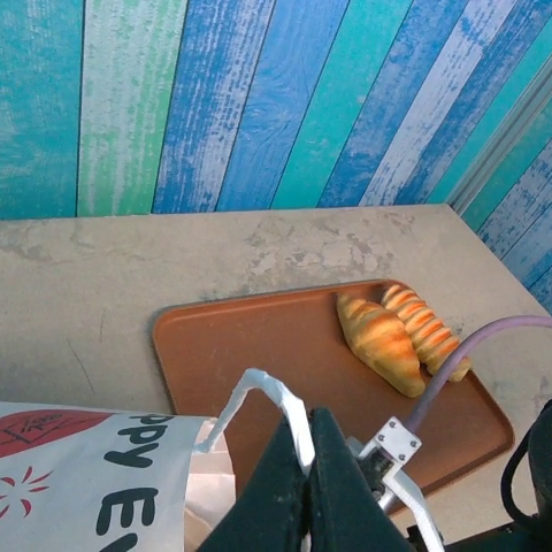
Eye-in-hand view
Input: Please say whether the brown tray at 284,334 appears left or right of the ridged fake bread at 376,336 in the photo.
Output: left
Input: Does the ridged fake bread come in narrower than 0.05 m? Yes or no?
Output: no
